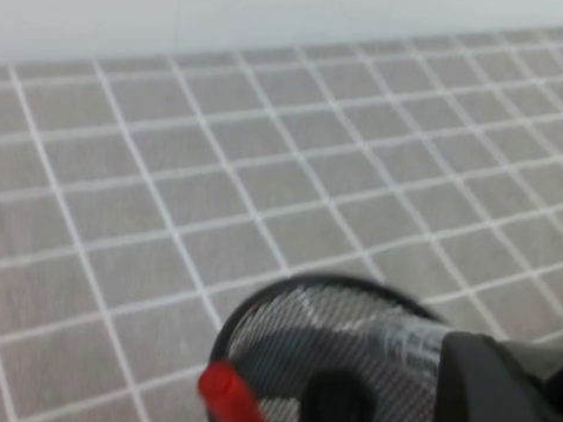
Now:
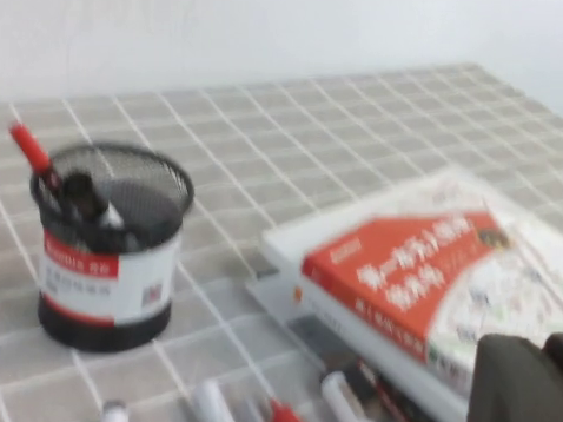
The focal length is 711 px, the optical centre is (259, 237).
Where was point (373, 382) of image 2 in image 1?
out of view
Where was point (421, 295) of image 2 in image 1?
out of view
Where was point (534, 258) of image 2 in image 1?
out of view
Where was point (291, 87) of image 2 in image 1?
[472, 47]
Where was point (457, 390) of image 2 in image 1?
out of view
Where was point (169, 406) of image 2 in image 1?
out of view
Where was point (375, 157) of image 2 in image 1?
out of view
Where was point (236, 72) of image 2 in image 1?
[400, 19]
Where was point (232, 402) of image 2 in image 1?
out of view
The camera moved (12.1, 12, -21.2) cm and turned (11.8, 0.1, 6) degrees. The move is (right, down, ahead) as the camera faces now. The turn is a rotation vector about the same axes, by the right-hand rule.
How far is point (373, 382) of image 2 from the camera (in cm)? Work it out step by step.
In image 1: out of view, so can't triangulate
Estimated depth ≈ 43.9 cm
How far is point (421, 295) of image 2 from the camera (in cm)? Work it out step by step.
In image 1: out of view, so can't triangulate
Estimated depth ≈ 44.0 cm
